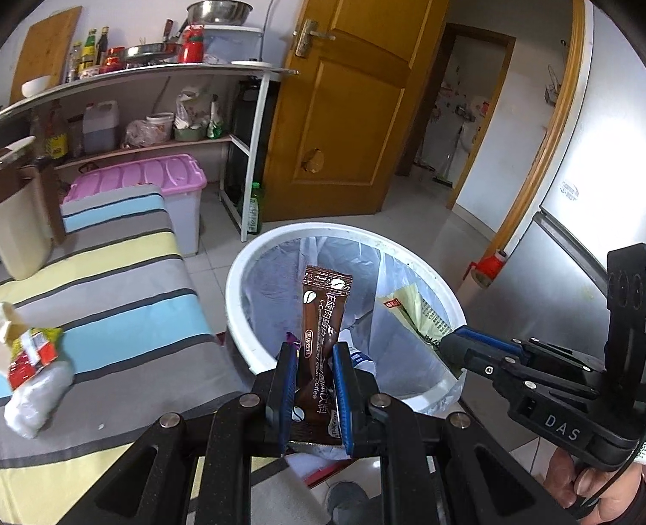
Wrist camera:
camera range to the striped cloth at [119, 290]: 7.0 in
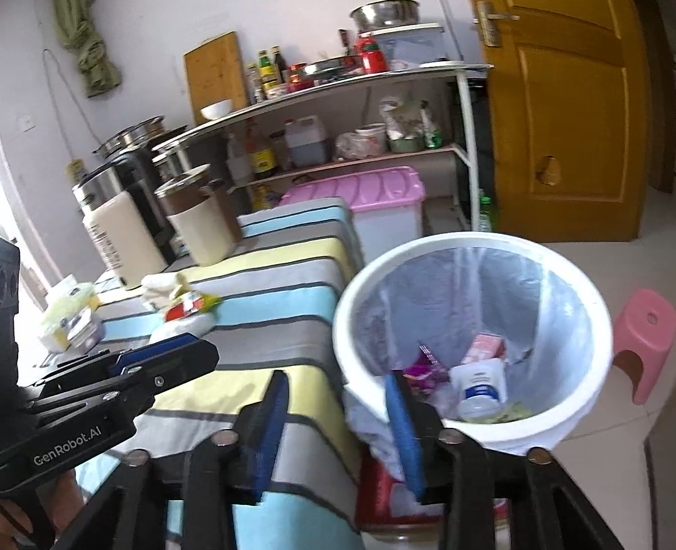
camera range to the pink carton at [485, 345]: 12.8 in
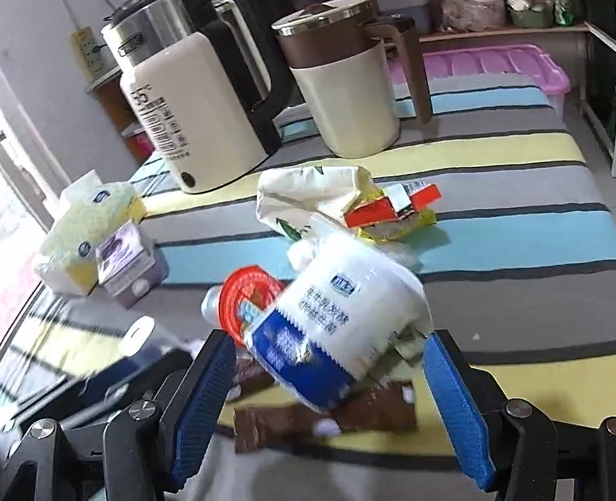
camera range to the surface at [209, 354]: 4.1 in
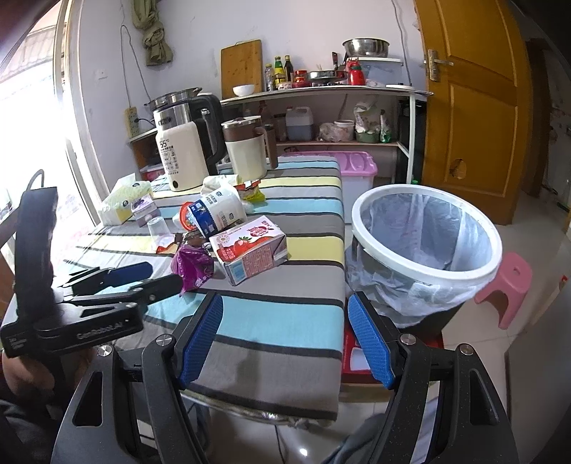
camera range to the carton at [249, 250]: 8.5 in
